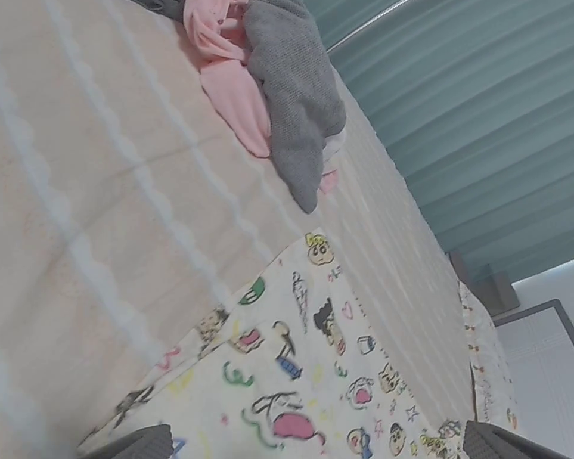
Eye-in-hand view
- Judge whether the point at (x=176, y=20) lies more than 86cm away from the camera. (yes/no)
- No
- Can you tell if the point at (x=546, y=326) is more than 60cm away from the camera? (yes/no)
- Yes
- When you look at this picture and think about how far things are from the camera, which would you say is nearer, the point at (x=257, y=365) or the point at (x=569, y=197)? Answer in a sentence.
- Of the point at (x=257, y=365) and the point at (x=569, y=197), the one in front from the camera's view is the point at (x=257, y=365).
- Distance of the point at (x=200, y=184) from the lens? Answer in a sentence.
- Seen from the camera, the point at (x=200, y=184) lies at a depth of 28.3cm.
